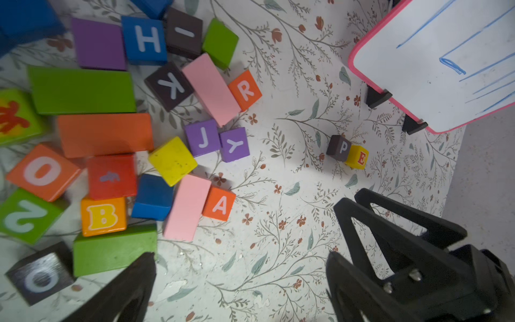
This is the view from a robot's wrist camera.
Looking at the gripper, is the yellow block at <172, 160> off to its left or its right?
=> Left
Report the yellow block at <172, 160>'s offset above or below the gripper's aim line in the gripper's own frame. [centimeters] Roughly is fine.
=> Up by 2 centimeters
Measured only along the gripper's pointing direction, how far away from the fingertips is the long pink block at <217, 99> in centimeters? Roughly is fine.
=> 12 centimeters
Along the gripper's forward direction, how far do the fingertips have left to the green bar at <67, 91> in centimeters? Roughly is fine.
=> 7 centimeters
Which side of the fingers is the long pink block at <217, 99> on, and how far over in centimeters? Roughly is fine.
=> Left by 3 centimeters
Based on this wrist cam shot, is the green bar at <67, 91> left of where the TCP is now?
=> Yes
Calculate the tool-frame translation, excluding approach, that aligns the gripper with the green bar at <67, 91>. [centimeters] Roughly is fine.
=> Left by 13 centimeters, up by 7 centimeters
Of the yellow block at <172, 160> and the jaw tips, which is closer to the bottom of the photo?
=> The jaw tips
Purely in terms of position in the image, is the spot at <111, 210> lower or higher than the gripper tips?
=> Higher
